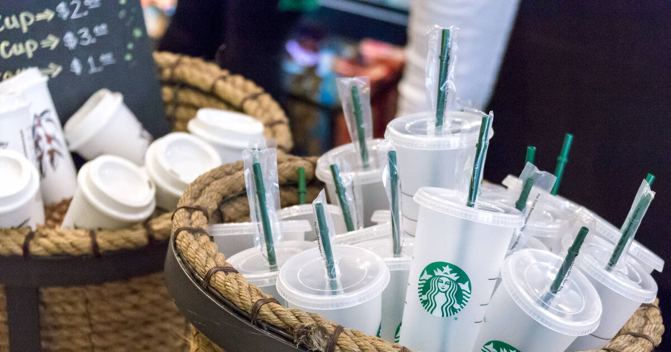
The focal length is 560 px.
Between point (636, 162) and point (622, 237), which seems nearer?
point (622, 237)

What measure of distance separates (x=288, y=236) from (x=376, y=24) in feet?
5.50

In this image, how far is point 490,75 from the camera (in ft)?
5.08

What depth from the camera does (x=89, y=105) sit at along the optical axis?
4.05ft

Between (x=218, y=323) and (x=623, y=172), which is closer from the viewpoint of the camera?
(x=218, y=323)

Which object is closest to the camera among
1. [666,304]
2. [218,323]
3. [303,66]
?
[218,323]

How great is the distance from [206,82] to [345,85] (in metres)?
0.65

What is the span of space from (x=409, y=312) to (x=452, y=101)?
32 centimetres

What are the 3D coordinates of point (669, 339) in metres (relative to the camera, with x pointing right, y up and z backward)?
(0.69, -0.34, -1.15)

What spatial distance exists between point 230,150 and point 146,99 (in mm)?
291

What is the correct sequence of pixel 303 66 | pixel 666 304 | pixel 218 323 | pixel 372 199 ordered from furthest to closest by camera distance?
pixel 303 66, pixel 666 304, pixel 372 199, pixel 218 323

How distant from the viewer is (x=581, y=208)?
0.80 metres

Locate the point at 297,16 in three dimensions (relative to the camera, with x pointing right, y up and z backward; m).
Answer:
(-0.15, 0.64, -2.22)

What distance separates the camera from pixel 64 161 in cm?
112

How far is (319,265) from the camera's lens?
72 centimetres

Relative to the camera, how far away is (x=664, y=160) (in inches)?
48.0

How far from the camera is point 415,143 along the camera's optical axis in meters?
0.76

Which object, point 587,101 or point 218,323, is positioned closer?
point 218,323

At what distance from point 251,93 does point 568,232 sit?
0.89 m

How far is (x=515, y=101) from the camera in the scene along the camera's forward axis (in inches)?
61.4

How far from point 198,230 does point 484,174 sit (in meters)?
1.19

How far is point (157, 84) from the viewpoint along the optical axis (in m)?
1.38

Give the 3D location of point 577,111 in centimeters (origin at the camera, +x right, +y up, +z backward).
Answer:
(61, 16, -141)
